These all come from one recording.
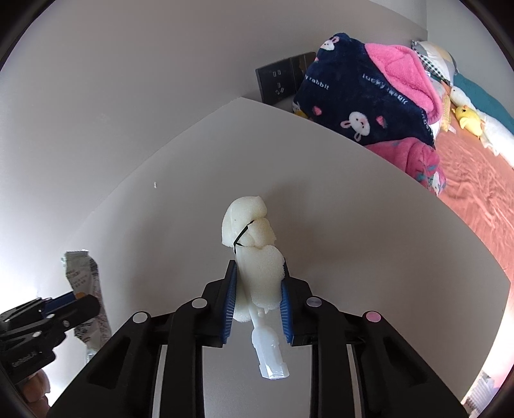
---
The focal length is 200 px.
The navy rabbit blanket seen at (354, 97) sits 249 mm from the camera.
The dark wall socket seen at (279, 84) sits 318 mm from the camera.
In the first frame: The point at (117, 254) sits 179 mm from the camera.
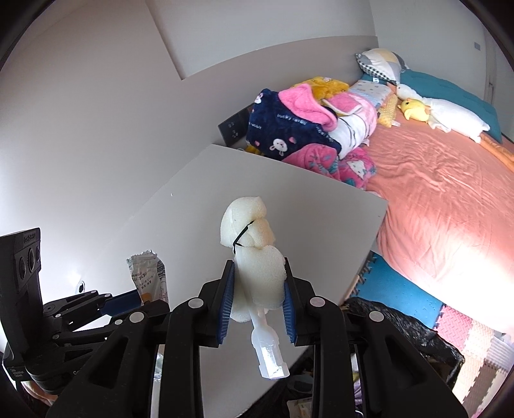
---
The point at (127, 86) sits 300 mm from the camera.
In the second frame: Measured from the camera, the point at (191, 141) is 502 mm away.
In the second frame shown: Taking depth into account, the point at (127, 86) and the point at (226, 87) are 298 mm apart.
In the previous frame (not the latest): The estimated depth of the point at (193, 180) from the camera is 208 mm.
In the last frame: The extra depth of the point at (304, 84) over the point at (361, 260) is 206 mm.
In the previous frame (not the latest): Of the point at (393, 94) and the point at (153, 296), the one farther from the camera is the point at (393, 94).
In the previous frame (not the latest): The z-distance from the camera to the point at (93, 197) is 220 mm.
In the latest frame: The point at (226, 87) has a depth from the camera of 498 mm.
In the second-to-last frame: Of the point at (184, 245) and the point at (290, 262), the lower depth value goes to the point at (290, 262).
